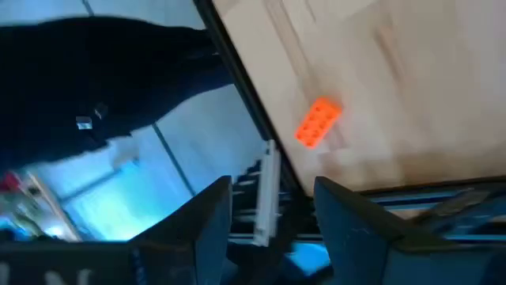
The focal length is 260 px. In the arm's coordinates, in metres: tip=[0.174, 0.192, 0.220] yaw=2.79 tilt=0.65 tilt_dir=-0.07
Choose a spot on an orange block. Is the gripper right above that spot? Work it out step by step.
Orange block: pixel (318, 121)
Spot straight below the gripper: (394, 70)
Error right in the picture ≈ -0.067 m
Error up in the picture ≈ -0.069 m
Picture right, in the arm's axes = (cos(yaw), sin(yaw)) = (cos(2.79), sin(2.79)) = (-0.939, 0.344)
Picture up, in the arm's axes = (-sin(yaw), cos(yaw)) = (-0.344, -0.939)
Move = error right * picture right + error up * picture up = -0.067 * (-0.939, 0.344) + (-0.069) * (-0.344, -0.939) = (0.087, 0.042) m
Goal = tip + move = (0.174, 0.192) + (0.087, 0.042) = (0.261, 0.234) m
Distance to move = sqrt(0.087^2 + 0.042^2) = 0.097 m
Lined up (within 0.02 m)? 0.097 >= 0.02, so no
